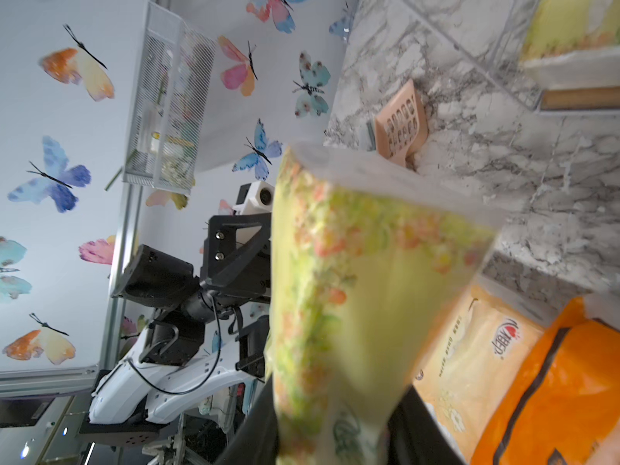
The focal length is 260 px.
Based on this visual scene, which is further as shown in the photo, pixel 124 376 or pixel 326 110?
pixel 326 110

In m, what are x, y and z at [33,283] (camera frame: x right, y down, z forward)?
(-0.581, 0.099, 0.599)

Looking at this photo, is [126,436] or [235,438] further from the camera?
[126,436]

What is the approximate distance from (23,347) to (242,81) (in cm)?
72.4

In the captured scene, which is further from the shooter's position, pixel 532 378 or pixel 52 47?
pixel 52 47

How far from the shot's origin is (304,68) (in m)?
0.674

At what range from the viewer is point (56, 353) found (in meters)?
0.627

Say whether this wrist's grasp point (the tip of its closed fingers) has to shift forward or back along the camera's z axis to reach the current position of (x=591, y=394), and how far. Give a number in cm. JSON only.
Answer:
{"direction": "forward", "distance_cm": 2.4}

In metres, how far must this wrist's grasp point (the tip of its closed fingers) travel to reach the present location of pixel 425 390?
0.201

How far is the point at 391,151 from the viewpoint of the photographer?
39.2cm

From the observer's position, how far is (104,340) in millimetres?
635

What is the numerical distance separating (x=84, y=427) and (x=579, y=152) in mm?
665

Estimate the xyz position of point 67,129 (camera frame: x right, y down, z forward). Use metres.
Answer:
(-0.488, -0.195, 0.567)

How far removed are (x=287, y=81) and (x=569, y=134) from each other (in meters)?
0.613

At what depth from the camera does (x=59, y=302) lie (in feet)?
2.027

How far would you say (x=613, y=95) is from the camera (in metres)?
0.169

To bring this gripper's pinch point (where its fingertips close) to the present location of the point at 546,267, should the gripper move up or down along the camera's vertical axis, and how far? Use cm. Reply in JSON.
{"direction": "up", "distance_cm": 2.3}

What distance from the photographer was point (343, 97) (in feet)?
1.971

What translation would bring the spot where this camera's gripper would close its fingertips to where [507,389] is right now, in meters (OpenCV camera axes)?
(0.129, 0.051, 0.075)

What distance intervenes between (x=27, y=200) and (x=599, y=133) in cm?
88.2

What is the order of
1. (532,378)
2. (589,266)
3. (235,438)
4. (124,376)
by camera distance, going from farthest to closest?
(124,376) → (589,266) → (532,378) → (235,438)

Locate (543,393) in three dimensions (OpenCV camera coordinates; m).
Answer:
(0.134, 0.086, 0.139)

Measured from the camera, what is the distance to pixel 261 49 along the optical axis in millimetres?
634

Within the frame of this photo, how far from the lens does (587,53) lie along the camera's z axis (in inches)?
5.97

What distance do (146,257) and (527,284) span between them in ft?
1.214

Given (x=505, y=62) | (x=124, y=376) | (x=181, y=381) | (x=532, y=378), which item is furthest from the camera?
(x=181, y=381)

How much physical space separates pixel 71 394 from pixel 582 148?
3.115ft
